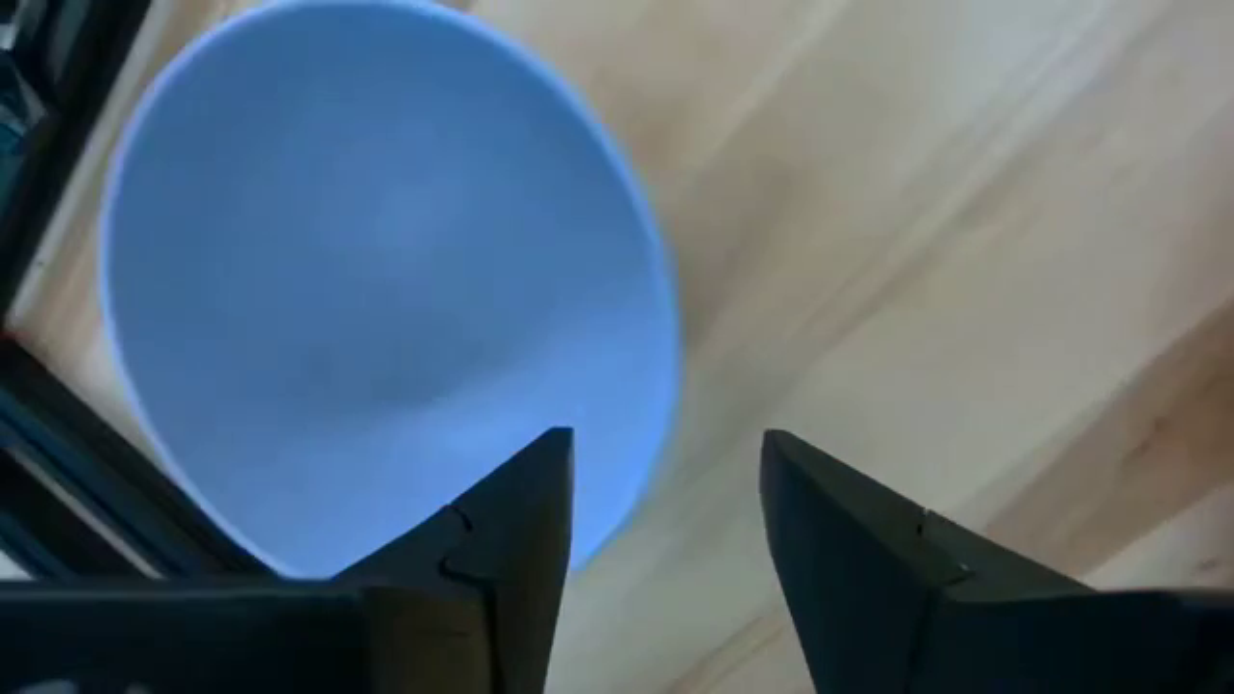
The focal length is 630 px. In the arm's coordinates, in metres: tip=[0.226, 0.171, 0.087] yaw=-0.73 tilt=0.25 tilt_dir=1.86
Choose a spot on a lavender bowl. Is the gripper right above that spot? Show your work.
Lavender bowl: pixel (386, 270)
Where the gripper would land: (719, 348)
Offset right in the image ≈ -0.105 m
Offset up in the image ≈ 0.026 m
Image right, in the arm's axes = (cos(yaw), sin(yaw)) = (cos(-0.73), sin(-0.73)) = (0.745, -0.667)
Image up, in the arm's axes = (-sin(yaw), cos(yaw)) = (0.667, 0.745)
Move = offset right × image right + offset up × image up = -0.105 × (0.745, -0.667) + 0.026 × (0.667, 0.745) = (-0.061, 0.089) m
New position = tip + move = (0.226, 0.171) + (-0.061, 0.089) = (0.165, 0.260) m
Length of the move = √((-0.061)² + 0.089²) = 0.108 m
Lined up (within 0.02 m)? 0.108 ≥ 0.02, so no
